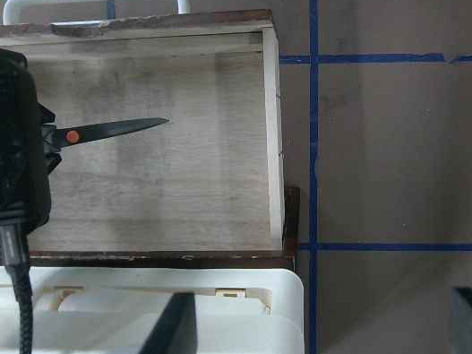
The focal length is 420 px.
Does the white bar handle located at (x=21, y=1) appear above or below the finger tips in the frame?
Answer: Above
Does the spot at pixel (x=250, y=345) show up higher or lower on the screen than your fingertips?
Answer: Lower
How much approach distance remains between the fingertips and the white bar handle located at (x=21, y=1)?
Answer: 8.7 in
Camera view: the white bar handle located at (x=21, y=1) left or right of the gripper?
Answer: Left
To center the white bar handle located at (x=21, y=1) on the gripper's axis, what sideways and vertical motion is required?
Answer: 9.9 in to the left, then 6.5 in up
